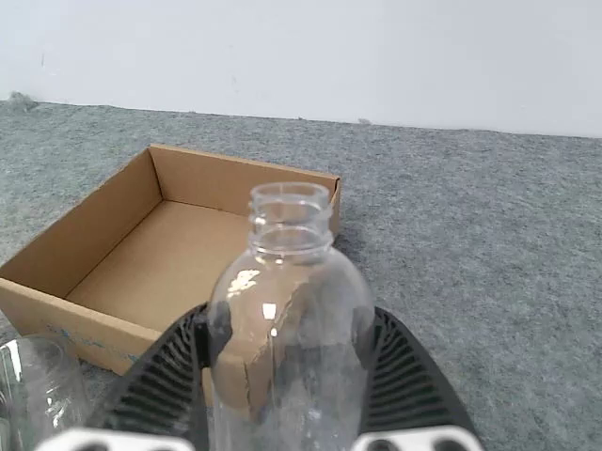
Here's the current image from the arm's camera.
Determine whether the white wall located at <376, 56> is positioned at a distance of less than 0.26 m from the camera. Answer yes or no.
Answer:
No.
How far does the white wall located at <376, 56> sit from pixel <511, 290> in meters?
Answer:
0.250
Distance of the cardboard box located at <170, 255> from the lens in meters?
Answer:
0.306
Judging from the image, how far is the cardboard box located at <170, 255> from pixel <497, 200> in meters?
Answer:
0.257
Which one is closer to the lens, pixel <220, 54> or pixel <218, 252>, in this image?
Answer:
pixel <218, 252>
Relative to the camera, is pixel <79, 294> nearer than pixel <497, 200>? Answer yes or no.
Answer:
Yes.
